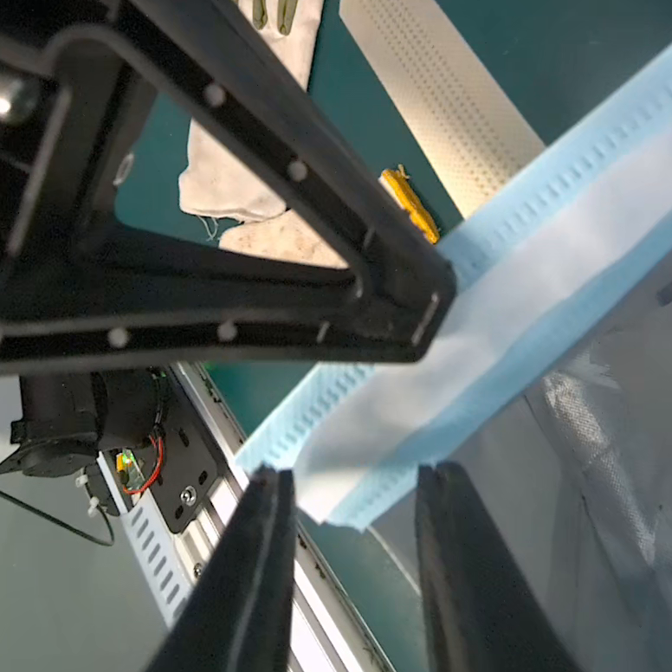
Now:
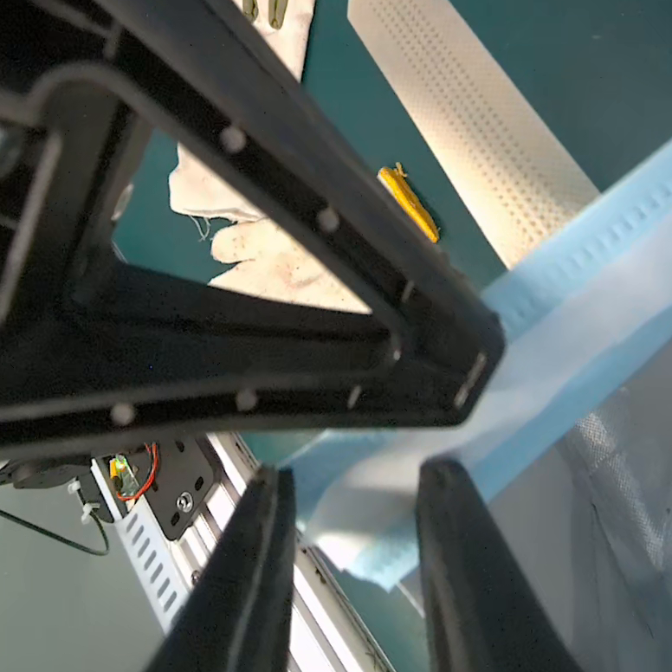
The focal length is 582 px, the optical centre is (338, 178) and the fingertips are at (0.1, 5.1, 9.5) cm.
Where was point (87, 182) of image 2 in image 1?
[91, 140]
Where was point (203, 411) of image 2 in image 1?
[188, 340]
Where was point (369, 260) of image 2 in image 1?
[334, 208]
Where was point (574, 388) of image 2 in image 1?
[529, 342]
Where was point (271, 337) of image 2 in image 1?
[250, 282]
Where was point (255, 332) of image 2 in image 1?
[237, 278]
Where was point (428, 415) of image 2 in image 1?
[388, 351]
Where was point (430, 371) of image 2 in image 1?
[390, 311]
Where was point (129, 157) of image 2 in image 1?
[130, 124]
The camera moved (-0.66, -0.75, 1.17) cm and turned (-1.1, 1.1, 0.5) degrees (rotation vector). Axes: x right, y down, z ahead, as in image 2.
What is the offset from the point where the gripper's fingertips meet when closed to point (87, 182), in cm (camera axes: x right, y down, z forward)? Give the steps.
Match in image 1: (91, 140)
Lens distortion: small
With the camera's turn undone = (91, 140) rotated by (1.1, -1.1, -0.5) degrees = (77, 131)
Shift in y = 131 - 182 = -51 px
Pixels from centre = 131 - 178 = -47 px
Depth = (focal length × move down - pixels from centre × move ahead) / shift = (582 × (-0.75) - (-47) × 1.17) / (-51) = (-436.5 - (-54.99)) / (-51) = -381.51 / (-51) = 7.5 cm
Right of the camera = (x - centre x) × depth / focal length = (87 - 338) × 7.5 / 582 = -3.2 cm
Down from the camera = (y - centre y) × depth / focal length = (182 - 178) × 7.5 / 582 = 0.1 cm
From the fingertips = (right, down, depth) - fingertips = (-3.2, 0.1, 7.5) - (0.1, 5.1, 9.5) = (-3.3, -5.0, -2.0) cm
If I closed now, would that point be between the fingertips? no
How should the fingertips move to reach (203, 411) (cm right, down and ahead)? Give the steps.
Match in image 1: (188, 340)
Lens distortion: small
With the camera's turn undone = (188, 340) rotated by (1.1, -1.1, -0.5) degrees = (178, 330)
Shift in y = 330 - 411 = -81 px
Pixels from centre = 330 - 178 = 152 px
Depth = (focal length × move down - pixels from centre × move ahead) / shift = (582 × (-0.75) - 152 × 1.17) / (-81) = (-436.5 - 177.84) / (-81) = -614.34 / (-81) = 7.6 cm
Right of the camera ≈ -1.8 cm
Down from the camera ≈ 2.8 cm
From the fingertips = (right, down, depth) - fingertips = (-1.8, 2.8, 7.6) - (0.1, 5.1, 9.5) = (-1.9, -2.3, -1.9) cm
If I closed now, would that point be between the fingertips? no
